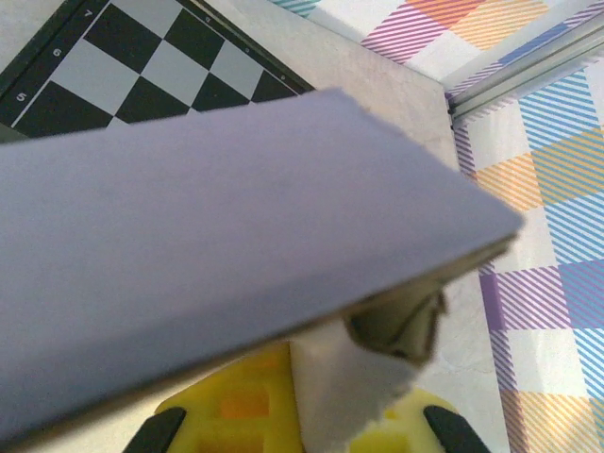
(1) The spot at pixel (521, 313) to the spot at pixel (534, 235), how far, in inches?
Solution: 4.7
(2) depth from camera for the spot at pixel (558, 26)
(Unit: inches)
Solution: 19.6
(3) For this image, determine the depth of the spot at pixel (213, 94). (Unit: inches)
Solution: 11.6
